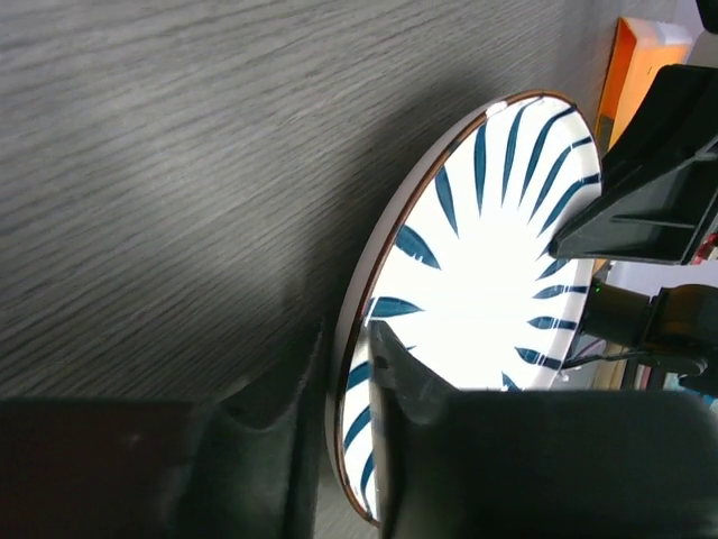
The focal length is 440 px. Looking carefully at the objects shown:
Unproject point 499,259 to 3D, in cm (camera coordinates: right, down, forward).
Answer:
(7.0, -0.6, 21.9)

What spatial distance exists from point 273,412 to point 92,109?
63 mm

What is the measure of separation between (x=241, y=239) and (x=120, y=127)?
0.039m

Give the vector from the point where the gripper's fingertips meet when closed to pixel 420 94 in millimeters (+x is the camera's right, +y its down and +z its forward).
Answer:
(25, -82, 8)

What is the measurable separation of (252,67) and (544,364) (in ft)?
0.814

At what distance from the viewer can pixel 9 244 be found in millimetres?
75

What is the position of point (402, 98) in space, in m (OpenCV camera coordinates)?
(0.014, -0.059, 0.150)

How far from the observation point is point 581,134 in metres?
0.205

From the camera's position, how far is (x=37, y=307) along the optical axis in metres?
0.081

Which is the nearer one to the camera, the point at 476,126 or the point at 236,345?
the point at 236,345

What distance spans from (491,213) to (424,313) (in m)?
0.055

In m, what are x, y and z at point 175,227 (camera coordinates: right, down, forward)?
(-0.041, -0.010, 0.098)

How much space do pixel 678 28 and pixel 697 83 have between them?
31.9 cm

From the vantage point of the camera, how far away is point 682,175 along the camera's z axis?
0.232 meters

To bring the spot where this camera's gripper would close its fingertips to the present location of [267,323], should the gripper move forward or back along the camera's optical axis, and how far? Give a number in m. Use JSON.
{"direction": "back", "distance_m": 0.020}

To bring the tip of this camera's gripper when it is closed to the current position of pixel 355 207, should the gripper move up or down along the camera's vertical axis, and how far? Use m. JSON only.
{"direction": "up", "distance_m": 0.040}

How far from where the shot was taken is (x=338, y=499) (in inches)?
7.73

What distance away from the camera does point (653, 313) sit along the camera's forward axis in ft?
1.481

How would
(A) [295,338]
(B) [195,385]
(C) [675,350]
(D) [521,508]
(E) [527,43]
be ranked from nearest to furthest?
(D) [521,508] < (B) [195,385] < (A) [295,338] < (E) [527,43] < (C) [675,350]

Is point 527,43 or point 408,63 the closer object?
point 408,63

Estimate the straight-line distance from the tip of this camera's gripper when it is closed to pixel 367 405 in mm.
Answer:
34

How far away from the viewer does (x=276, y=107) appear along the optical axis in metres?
0.111

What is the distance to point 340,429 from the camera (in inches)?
5.40

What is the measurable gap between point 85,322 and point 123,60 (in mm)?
52

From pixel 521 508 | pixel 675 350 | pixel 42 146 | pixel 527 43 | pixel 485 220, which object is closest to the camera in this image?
pixel 521 508

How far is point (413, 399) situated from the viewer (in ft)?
0.262

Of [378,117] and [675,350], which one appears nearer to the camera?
[378,117]
